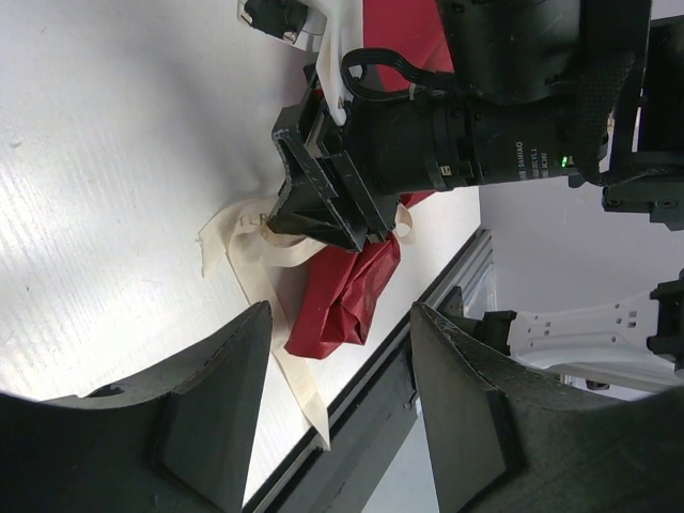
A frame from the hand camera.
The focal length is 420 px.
> Find the depth of the spot at (296, 393). Use centimetres. No need to be exact. Answer in a sentence.
Relative to the camera, the spot at (296, 393) sits at a depth of 39cm.
> From the camera, how far is the spot at (306, 438) (centimetres)? No need to be exact. Answer in a sentence.
From the look of it, the spot at (306, 438) is 41cm from the camera.
> How much extra depth does the spot at (217, 46) have over the spot at (480, 71) (centimetres)? No need to be exact. Answer in a sentence.
The front-to-back separation from the spot at (480, 71) back to the spot at (217, 46) is 13cm.
> From where the camera stands, is the spot at (294, 32) or the spot at (410, 485) closer? Answer in a sentence.
The nearer to the camera, of the spot at (294, 32) and the spot at (410, 485), is the spot at (294, 32).
> Camera-to-spot at (531, 148) range (centimetres)? No need to be exact. Answer in a sentence.
The spot at (531, 148) lies at roughly 18cm from the camera.
